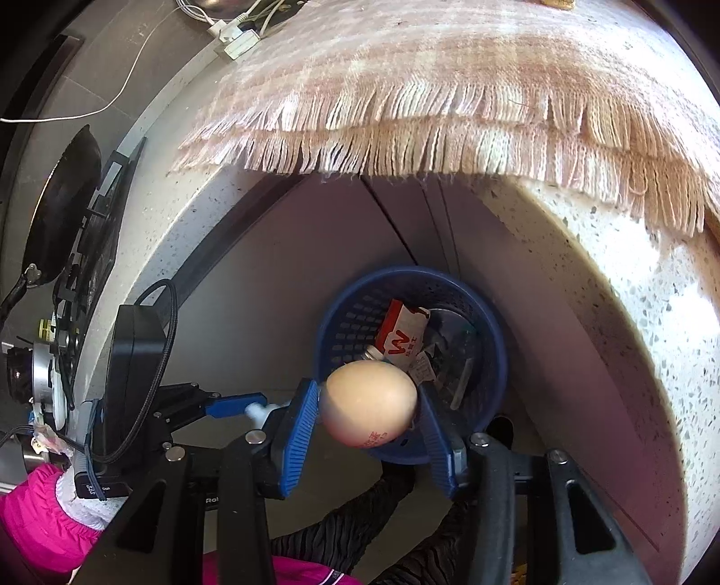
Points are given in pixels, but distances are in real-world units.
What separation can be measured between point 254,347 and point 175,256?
0.248 m

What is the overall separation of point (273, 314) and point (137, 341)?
0.266 metres

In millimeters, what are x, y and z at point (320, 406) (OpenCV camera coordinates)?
(-18, 40, 112)

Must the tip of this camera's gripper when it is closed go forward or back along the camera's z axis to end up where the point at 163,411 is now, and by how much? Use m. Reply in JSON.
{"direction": "forward", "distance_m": 0.024}

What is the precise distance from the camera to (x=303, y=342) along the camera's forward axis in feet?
1.582

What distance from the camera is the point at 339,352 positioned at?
1.372 ft

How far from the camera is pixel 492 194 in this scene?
0.090 metres

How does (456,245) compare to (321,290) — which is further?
(321,290)

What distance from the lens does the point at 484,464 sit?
0.205ft

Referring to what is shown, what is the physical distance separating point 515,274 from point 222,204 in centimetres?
22.9

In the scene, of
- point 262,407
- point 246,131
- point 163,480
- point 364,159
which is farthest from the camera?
point 262,407

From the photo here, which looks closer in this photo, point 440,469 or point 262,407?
point 440,469

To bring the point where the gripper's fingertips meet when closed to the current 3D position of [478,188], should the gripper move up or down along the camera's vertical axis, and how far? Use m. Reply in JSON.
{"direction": "up", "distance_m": 0.087}

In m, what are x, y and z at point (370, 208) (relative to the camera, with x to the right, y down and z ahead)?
(0.008, -0.110, 0.279)

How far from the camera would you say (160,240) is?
0.158 m

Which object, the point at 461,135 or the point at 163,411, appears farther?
the point at 163,411

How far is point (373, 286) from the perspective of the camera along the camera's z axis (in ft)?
1.234

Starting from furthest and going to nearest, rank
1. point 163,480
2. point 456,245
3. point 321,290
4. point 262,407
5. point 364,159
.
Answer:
1. point 321,290
2. point 456,245
3. point 262,407
4. point 364,159
5. point 163,480

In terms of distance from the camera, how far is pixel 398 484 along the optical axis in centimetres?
68.5

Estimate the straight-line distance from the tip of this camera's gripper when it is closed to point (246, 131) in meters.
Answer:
0.167

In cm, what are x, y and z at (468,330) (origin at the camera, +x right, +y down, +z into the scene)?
(20.8, 3.5, 51.4)

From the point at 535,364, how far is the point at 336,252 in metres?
0.287

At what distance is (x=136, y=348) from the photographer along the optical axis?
0.093 metres

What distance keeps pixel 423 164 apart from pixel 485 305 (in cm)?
23.6

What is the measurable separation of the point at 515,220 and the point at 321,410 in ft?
0.356

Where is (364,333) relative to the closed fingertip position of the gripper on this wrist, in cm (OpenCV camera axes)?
(0.2, -0.2, 33.1)

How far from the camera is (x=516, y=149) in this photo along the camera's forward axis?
0.231 ft
